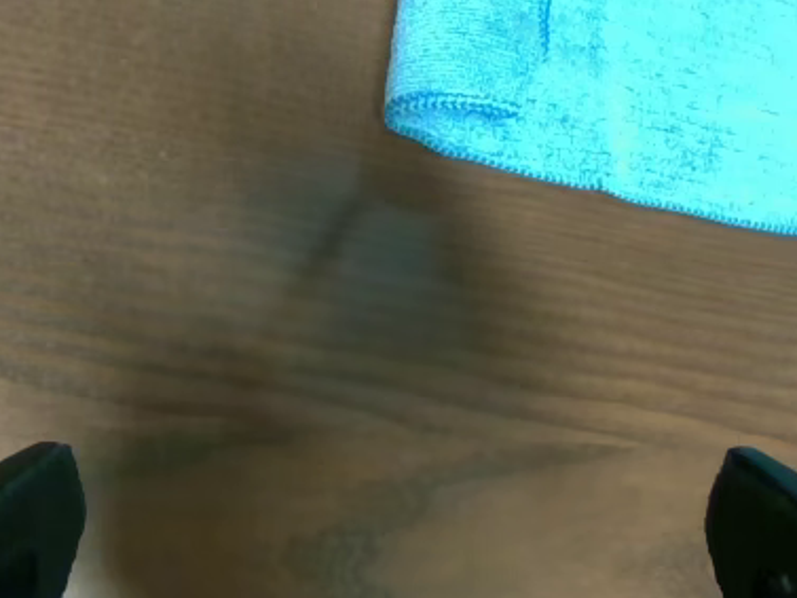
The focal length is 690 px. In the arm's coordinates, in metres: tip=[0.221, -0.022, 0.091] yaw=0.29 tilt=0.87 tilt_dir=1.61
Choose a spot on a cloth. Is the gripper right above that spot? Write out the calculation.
Cloth: pixel (641, 22)
Spot straight below the gripper: (276, 493)
Gap right in the image: about 0.138 m
Gap up in the image: about 0.186 m
Image right, in the arm's axes = (cos(yaw), sin(yaw)) = (cos(0.29), sin(0.29)) = (0.958, 0.286)
Image up, in the arm's axes = (-sin(yaw), cos(yaw)) = (-0.286, 0.958)
Move = gap right * image right + gap up * image up = 0.138 * (0.958, 0.286) + 0.186 * (-0.286, 0.958) = (0.079, 0.218) m
Goal = tip + move = (0.221, -0.022) + (0.079, 0.218) = (0.300, 0.196) m
Distance to move = sqrt(0.079^2 + 0.218^2) = 0.232 m
Lined up (within 0.02 m)? 0.232 >= 0.02, so no
